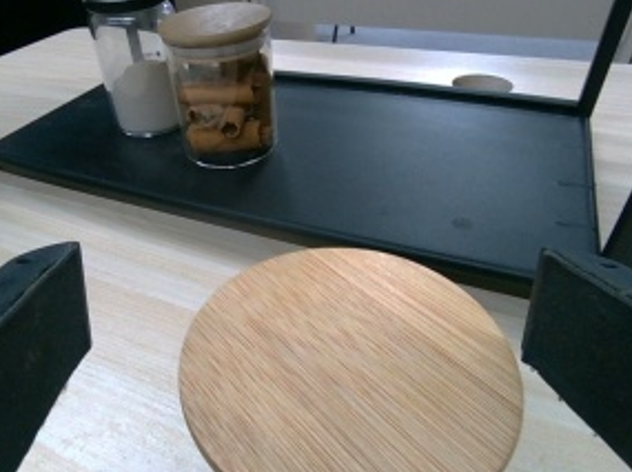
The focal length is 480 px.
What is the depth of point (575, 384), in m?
0.08
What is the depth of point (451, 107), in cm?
38.6
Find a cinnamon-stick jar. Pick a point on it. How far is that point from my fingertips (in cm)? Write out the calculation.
Where the fingertips would meet: at (297, 256), depth ≈ 11.2 cm
Cinnamon-stick jar: at (216, 34), depth ≈ 27.4 cm
Forward = object depth - fingertip depth = 27.4 - 11.2 = 16.2 cm
Right of the fingertips ≈ -3.3 cm
Down from the fingertips ≈ -11.7 cm
Straight-line distance = sqrt(forward^2 + right^2 + down^2) = sqrt(16.2^2 + (-3.3)^2 + (-11.7)^2) = 20.3 cm
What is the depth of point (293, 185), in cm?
31.2
